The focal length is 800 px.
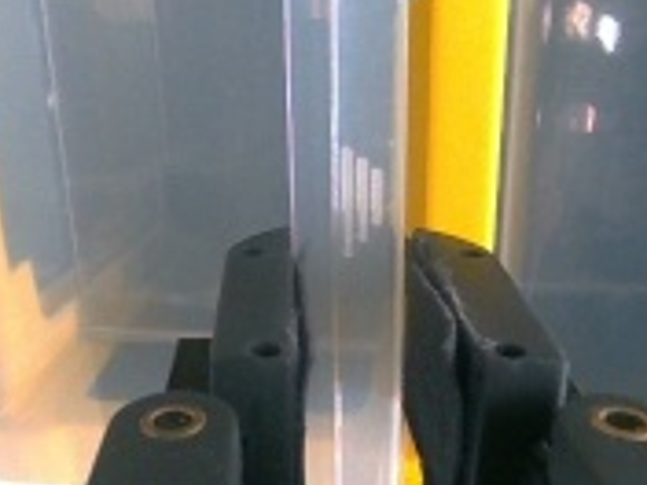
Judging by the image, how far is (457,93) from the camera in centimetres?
13.3

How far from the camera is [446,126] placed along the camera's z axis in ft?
0.442

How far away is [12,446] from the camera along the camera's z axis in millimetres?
152

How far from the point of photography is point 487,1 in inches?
5.04

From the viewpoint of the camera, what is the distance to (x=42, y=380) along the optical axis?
0.160 metres
